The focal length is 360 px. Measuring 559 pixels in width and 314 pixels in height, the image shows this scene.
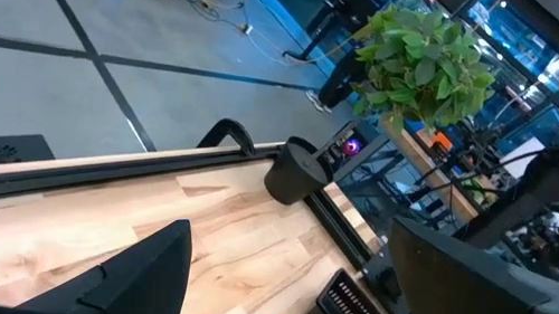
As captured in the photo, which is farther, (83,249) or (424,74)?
(424,74)

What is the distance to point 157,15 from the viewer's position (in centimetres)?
306.0

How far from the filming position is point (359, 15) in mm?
4510

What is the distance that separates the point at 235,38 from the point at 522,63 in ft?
9.916

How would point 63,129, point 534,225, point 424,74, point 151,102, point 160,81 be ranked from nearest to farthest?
1. point 424,74
2. point 63,129
3. point 534,225
4. point 151,102
5. point 160,81

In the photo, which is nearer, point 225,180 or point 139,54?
point 225,180

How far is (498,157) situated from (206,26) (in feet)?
9.193

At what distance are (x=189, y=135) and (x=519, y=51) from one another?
3627 mm

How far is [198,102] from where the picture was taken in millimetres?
2569

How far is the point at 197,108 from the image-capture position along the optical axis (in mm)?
2510

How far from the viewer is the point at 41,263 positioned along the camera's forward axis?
0.352 metres

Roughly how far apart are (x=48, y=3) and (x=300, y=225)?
229.8cm

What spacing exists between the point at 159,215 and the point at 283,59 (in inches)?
171.68

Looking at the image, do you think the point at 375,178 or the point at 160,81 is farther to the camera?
the point at 375,178

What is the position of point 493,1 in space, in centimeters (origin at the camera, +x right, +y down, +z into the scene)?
(225.4, -163.7, 401.2)

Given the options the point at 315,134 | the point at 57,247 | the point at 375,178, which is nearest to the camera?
the point at 57,247

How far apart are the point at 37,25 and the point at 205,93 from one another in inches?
44.67

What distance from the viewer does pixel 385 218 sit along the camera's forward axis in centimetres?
295.4

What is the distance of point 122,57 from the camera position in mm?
2299

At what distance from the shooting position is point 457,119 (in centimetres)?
57.8

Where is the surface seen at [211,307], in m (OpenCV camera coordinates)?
(-0.088, 0.196, 0.456)

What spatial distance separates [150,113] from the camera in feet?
6.950

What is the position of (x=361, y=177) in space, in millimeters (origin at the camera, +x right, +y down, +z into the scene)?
(715, 180, 3223)
